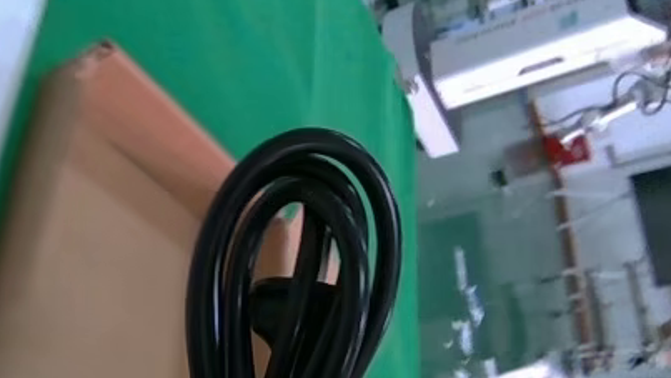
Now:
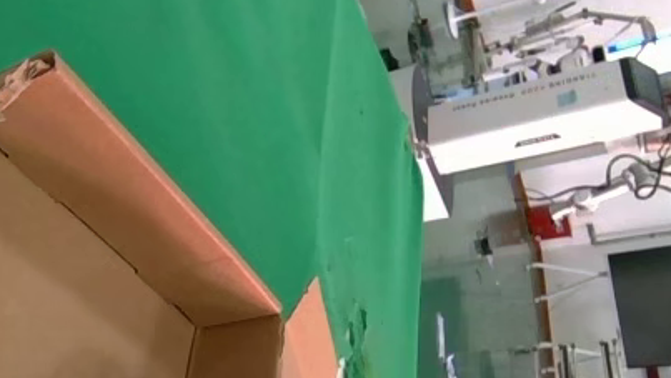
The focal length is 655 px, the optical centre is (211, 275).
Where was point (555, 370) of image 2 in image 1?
[581, 296]
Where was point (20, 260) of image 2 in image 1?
[97, 189]
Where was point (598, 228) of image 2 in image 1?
[618, 150]
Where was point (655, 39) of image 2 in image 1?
out of view
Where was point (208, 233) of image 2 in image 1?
[225, 161]
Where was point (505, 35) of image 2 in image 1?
out of view
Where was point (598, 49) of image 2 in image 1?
out of view
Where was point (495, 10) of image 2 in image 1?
out of view
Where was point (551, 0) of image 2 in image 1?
out of view
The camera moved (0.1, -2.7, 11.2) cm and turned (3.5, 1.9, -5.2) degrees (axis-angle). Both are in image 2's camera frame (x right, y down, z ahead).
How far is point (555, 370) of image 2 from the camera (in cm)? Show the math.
Match in image 1: (581, 296)
Lens distortion: small
With the camera's turn undone = (581, 296) rotated by (-3.5, -1.9, 5.2) degrees = (550, 368)
Disparity in x = 550 − 555 = -5 px, too small to triangulate
Depth ≈ 628.3 cm
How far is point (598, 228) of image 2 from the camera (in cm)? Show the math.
Match in image 1: (618, 150)
Lens distortion: small
With the camera's turn undone = (618, 150) rotated by (-3.5, -1.9, 5.2) degrees = (593, 228)
Disparity in x = 593 − 598 = -5 px, too small to triangulate
Depth ≈ 652.4 cm
